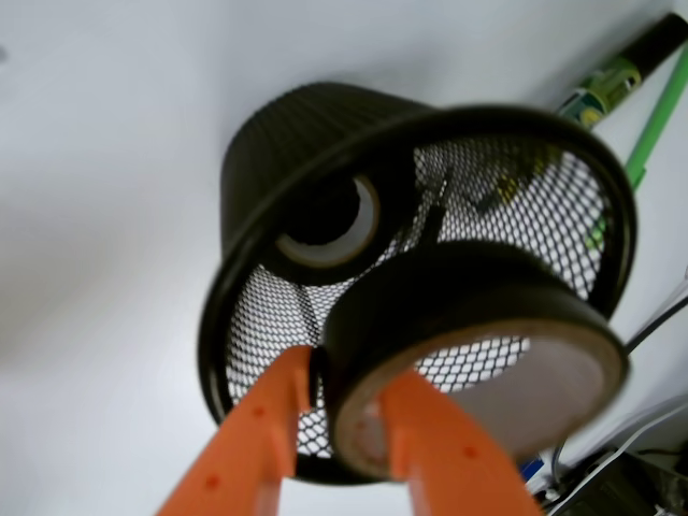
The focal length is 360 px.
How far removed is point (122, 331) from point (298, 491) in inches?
6.91

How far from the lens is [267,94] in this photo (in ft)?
0.443

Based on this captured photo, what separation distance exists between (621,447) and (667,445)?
144 mm

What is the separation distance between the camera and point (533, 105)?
17.1 centimetres

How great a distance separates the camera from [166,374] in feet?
0.595

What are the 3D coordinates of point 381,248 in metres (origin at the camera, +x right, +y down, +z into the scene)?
(0.011, -0.007, 0.168)

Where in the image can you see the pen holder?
[324,183]

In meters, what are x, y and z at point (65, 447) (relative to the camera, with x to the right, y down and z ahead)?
(-0.147, 0.092, 0.183)

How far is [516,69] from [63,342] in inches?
8.97

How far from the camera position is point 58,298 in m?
0.147

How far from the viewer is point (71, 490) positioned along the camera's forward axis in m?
0.197

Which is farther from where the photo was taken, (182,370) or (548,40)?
(182,370)

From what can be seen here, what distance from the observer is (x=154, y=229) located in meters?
0.146

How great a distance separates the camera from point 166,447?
0.204 m

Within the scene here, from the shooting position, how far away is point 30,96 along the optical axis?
114 mm

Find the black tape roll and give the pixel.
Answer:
(471, 340)

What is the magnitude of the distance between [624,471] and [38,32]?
60.2cm

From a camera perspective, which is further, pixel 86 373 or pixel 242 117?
pixel 86 373
